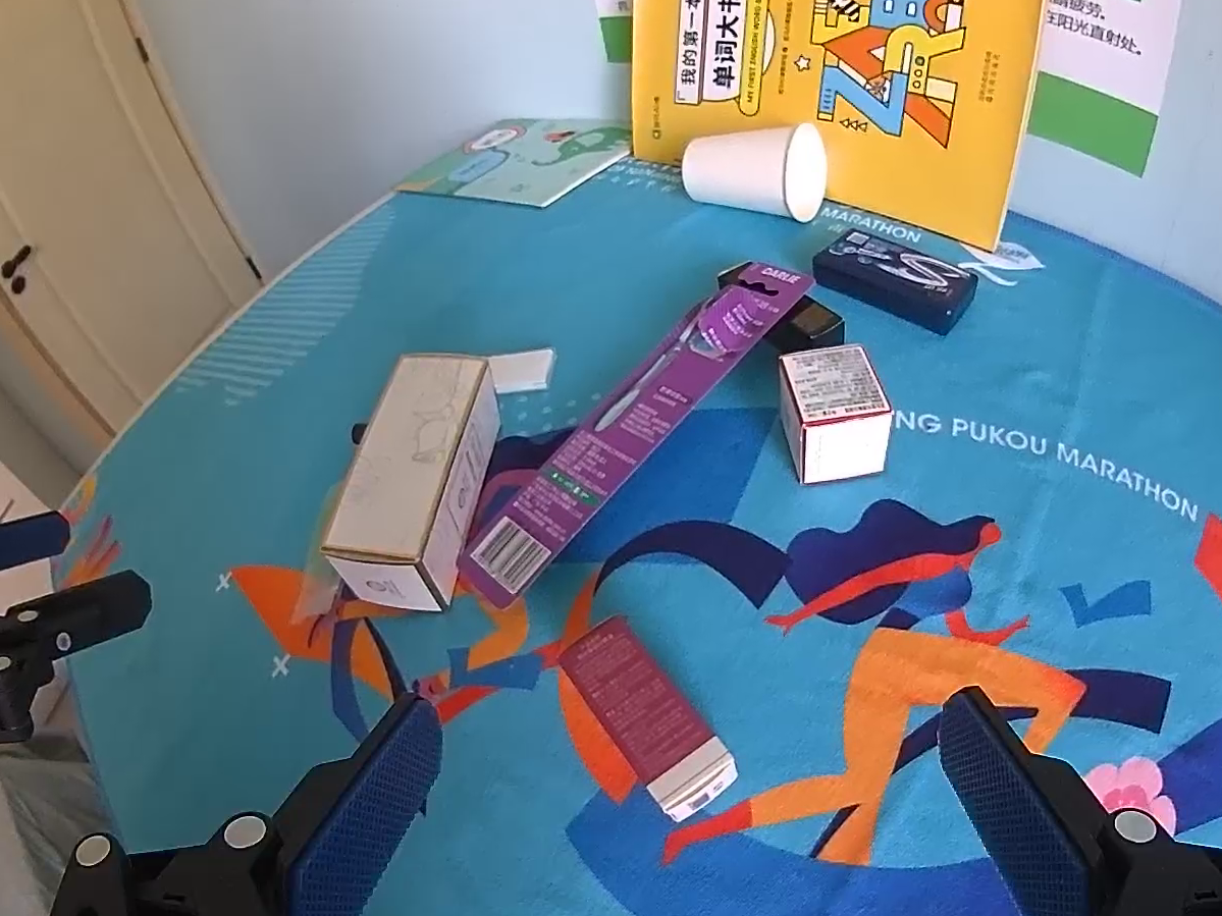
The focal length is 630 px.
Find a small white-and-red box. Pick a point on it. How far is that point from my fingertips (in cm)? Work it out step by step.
Where the fingertips would meet: pixel (694, 700), depth ≈ 12.9 cm
Small white-and-red box: pixel (835, 413), depth ≈ 24.6 cm
Ahead = object depth − fingertip depth = 24.6 − 12.9 = 11.7 cm
Right of the fingertips ≈ 5.8 cm
Down from the fingertips ≈ -8.3 cm
Total distance = √(ahead² + right² + down²) = √(11.7² + 5.8² + (-8.3)²) = 15.5 cm
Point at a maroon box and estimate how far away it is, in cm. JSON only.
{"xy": [644, 713], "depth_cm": 20.0}
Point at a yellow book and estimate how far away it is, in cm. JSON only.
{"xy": [838, 67], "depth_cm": 34.5}
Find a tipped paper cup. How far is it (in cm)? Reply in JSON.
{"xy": [757, 167], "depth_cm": 36.6}
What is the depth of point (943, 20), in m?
0.28
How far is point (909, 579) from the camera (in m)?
0.25
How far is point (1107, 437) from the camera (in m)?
0.27
